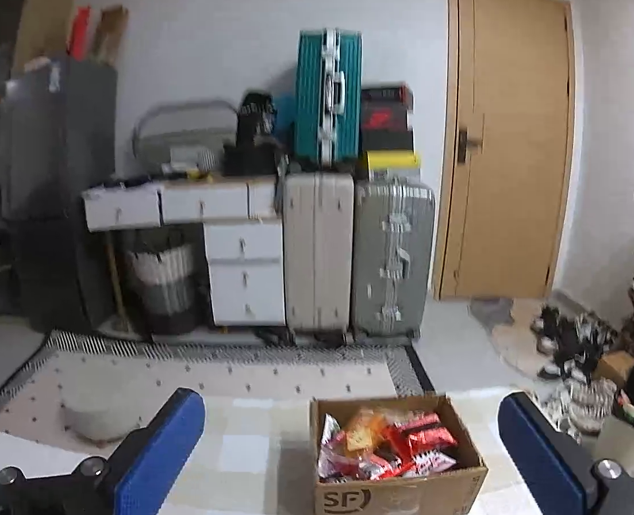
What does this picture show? It shows a room seen from between two blue-padded gripper fingers, with an open box of packaged items in front and suitcases, a white desk and a door at the back.
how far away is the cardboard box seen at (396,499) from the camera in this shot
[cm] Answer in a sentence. The depth is 40 cm.
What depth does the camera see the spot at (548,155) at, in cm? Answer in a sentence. It's roughly 257 cm from the lens.
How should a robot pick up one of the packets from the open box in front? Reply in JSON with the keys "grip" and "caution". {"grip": "close the fingers gently on one packet near the top of the pile", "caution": "avoid squeezing hard, as the wrapper could tear or the contents could be crushed"}
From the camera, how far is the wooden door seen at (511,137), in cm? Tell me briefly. 251 cm from the camera.
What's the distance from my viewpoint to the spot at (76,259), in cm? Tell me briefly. Maybe 179 cm.
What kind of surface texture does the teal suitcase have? It has ridges running along its shell.
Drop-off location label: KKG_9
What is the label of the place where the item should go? KKG_9
